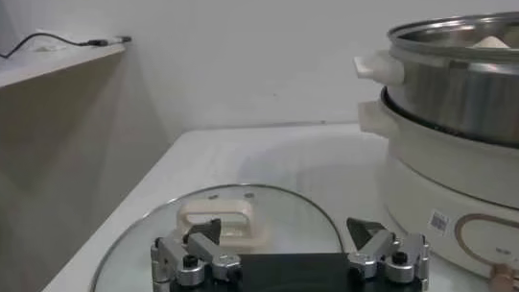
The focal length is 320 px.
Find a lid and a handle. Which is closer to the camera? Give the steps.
Lid: pixel (256, 225), depth ≈ 36.1 cm
Handle: pixel (379, 67), depth ≈ 32.1 cm
Compare the depths: 32.1 < 36.1
Closer: handle
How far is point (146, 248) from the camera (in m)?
0.395
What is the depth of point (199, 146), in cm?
66.4
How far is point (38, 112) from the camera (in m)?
0.763
